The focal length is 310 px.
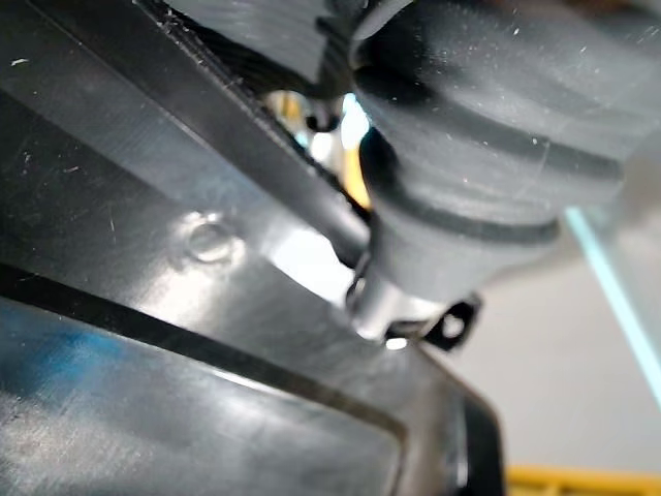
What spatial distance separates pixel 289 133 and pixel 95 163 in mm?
49

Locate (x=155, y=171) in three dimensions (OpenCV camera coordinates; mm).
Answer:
(-48, -23, 81)

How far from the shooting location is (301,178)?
8.1cm

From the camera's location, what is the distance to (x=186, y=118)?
0.246 ft

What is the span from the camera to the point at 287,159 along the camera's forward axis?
0.078 metres

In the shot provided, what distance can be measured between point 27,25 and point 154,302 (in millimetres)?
96

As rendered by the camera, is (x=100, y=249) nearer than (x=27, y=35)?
No

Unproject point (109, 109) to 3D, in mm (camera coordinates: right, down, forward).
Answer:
(-53, -35, 72)

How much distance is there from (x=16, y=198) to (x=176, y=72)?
0.051 metres

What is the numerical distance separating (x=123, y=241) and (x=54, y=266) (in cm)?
1.7

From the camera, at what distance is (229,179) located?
8.7 cm

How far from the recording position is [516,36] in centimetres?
4.1

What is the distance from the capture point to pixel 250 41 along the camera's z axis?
0.082m

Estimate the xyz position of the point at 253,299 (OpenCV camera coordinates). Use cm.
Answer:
(-3.9, 1.8, 14.2)

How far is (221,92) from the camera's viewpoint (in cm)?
7.0

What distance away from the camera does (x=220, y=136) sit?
77 mm

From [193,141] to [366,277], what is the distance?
0.055 meters

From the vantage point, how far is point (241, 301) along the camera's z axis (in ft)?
0.463

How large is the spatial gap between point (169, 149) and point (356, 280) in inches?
2.40
